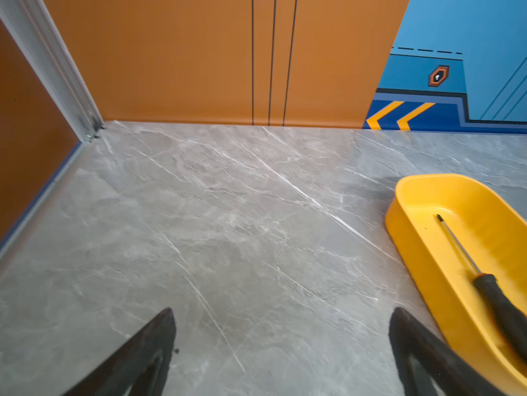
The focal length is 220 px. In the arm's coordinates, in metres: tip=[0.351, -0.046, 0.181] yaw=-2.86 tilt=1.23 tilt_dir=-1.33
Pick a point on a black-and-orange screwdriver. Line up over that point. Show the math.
Black-and-orange screwdriver: at (514, 325)
Going straight down, the gripper lands at: (265, 379)
Error right in the image: about 0.284 m
Error up in the image: about 0.044 m
Image right, in the arm's axes = (cos(yaw), sin(yaw)) = (cos(-2.86), sin(-2.86)) = (-0.961, -0.278)
Image up, in the arm's axes = (-sin(yaw), cos(yaw)) = (0.278, -0.961)
Move = error right * image right + error up * image up = 0.284 * (-0.961, -0.278) + 0.044 * (0.278, -0.961) = (-0.261, -0.121) m
New position = tip + move = (0.351, -0.046) + (-0.261, -0.121) = (0.090, -0.167) m
Length of the move = sqrt((-0.261)^2 + (-0.121)^2) = 0.288 m
Lined up already (within 0.02 m)? 0.288 >= 0.02, so no
